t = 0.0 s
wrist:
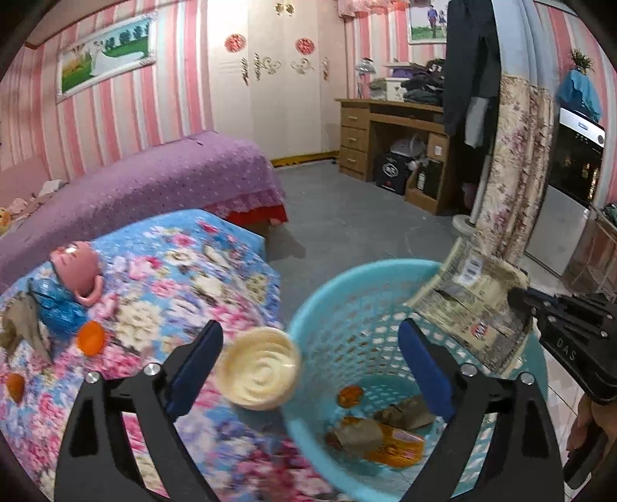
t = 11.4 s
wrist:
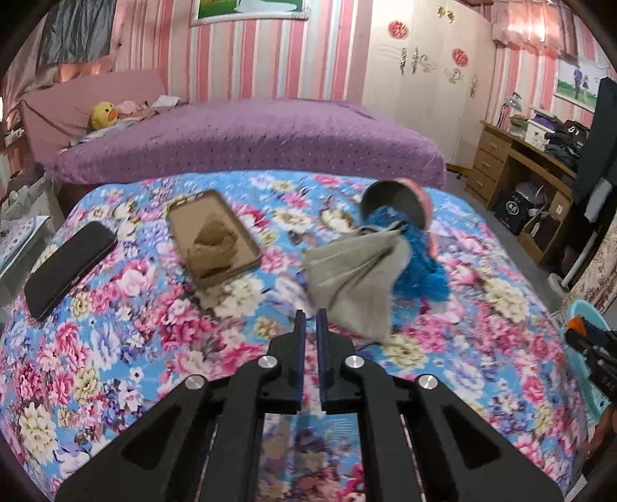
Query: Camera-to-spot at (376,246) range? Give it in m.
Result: 0.165 metres.
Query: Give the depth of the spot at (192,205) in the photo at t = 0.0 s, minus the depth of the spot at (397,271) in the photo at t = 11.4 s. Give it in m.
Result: 0.703 metres.
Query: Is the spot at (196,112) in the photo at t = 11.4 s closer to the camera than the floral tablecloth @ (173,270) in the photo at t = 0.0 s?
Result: No.
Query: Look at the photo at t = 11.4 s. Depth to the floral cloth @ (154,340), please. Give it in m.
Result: 0.148 metres.
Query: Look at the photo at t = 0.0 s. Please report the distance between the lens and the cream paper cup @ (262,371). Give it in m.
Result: 0.144 metres.
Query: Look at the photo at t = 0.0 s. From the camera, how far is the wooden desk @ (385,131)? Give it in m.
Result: 1.755 metres.
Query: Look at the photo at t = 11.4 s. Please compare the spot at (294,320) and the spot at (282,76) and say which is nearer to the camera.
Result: The spot at (294,320).
